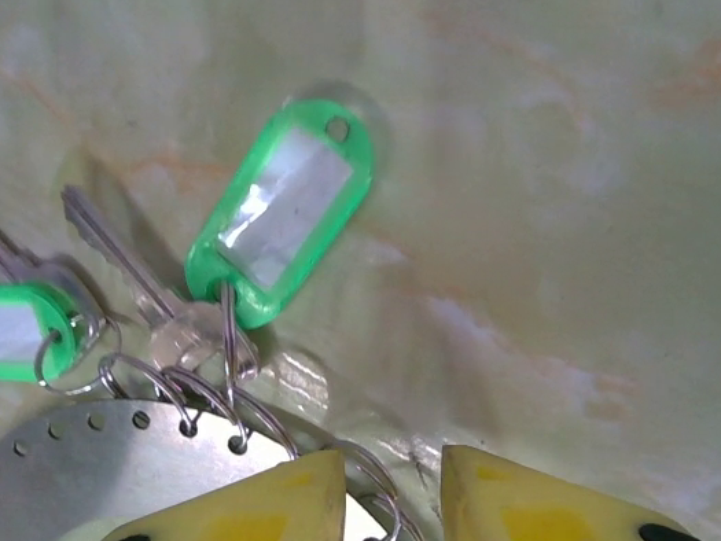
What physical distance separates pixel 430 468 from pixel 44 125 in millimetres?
107

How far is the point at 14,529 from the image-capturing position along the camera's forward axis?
0.429ft

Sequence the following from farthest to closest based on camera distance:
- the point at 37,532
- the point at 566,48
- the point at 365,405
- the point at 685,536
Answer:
1. the point at 37,532
2. the point at 365,405
3. the point at 566,48
4. the point at 685,536

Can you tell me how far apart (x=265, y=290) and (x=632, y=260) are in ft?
0.221

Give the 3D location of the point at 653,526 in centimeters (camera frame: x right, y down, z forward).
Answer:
(3.5, 3.1, 6.2)

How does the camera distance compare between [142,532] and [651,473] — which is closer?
[142,532]

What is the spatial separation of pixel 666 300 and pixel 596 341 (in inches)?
0.55

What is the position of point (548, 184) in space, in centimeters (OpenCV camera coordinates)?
(3.3, -1.5, 9.2)

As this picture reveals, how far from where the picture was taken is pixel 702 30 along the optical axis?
8.1cm

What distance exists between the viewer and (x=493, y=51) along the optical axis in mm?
90

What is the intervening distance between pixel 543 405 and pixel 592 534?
0.127 ft

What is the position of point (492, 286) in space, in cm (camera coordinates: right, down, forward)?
(2.4, 0.3, 9.8)

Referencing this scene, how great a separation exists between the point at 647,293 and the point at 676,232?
1.1 cm

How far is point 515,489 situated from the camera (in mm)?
73

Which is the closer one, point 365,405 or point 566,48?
point 566,48

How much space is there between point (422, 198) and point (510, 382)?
0.127 feet

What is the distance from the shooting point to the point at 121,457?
0.400 feet

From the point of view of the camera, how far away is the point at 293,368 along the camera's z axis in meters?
0.111

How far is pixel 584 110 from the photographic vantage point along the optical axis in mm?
88

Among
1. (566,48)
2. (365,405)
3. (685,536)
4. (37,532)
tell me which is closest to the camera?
(685,536)

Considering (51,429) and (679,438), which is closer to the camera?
(679,438)

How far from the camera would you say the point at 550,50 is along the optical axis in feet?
0.287

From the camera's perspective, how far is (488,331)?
3.93 inches
